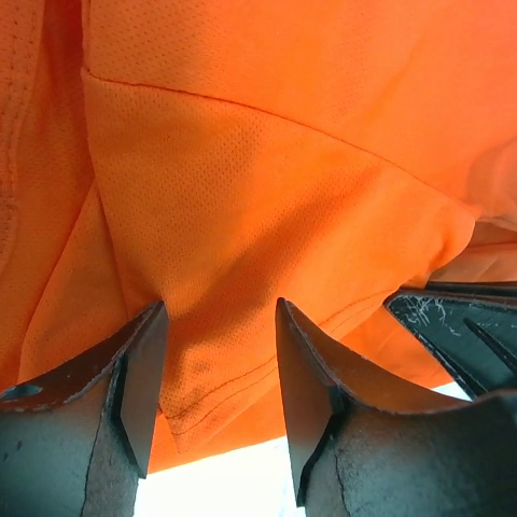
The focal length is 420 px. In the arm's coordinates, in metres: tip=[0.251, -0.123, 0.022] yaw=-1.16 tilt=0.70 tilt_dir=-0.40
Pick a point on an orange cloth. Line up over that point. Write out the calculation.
Orange cloth: pixel (210, 156)
Going straight down, the gripper lands at: (217, 312)
Error right in the image ≈ -0.004 m
Error up in the image ≈ 0.055 m
Image right, in the arm's axes = (cos(yaw), sin(yaw)) = (cos(-1.16), sin(-1.16)) = (0.399, -0.917)
Image up, in the arm's axes = (-sin(yaw), cos(yaw)) = (0.917, 0.399)
Move = error right · image right + error up · image up = -0.004 · (0.399, -0.917) + 0.055 · (0.917, 0.399) = (0.049, 0.026) m
Target = tip + move = (0.251, -0.123) + (0.049, 0.026) = (0.300, -0.097) m
Length of the move = √(0.049² + 0.026²) = 0.055 m
Lined up before the move (within 0.02 m)? 0.055 ≥ 0.02, so no
